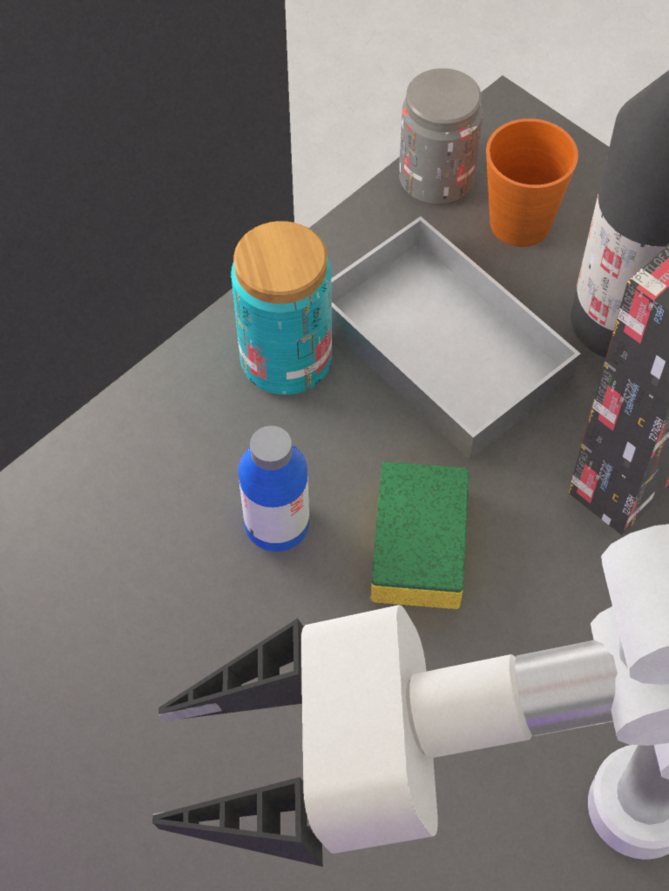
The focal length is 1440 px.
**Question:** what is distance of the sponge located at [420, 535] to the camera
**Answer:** 1.10 meters

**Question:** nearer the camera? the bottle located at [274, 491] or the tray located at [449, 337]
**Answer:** The bottle

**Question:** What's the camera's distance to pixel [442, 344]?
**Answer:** 1.23 meters

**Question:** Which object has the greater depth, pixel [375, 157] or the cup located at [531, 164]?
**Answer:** Pixel [375, 157]

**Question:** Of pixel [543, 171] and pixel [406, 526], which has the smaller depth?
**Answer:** Pixel [406, 526]

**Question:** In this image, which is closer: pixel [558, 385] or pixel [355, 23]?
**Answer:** Pixel [558, 385]

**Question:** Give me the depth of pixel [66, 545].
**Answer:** 1.14 meters

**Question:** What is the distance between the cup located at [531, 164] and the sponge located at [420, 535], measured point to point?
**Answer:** 0.38 meters

